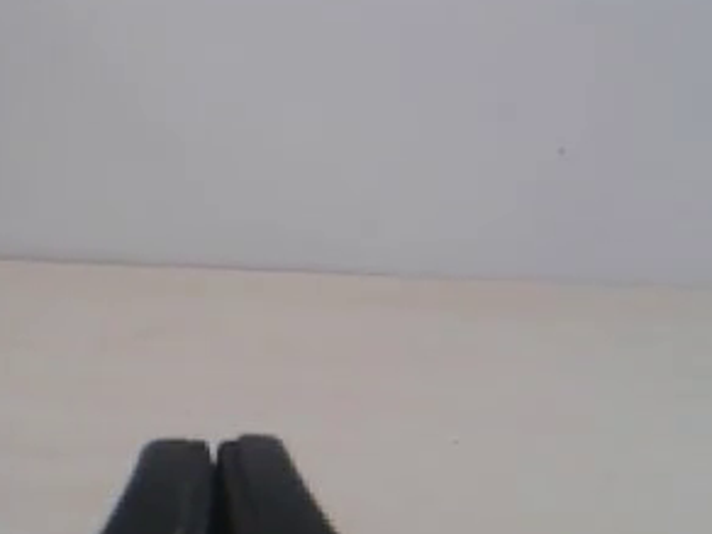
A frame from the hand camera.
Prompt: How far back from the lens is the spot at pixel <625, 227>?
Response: 0.691m

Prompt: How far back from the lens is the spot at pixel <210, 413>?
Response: 0.559m

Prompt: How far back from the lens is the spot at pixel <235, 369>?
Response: 0.595m

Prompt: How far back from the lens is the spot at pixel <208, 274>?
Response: 0.695m

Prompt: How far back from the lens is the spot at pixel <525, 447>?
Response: 0.550m

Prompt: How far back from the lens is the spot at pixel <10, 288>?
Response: 0.666m

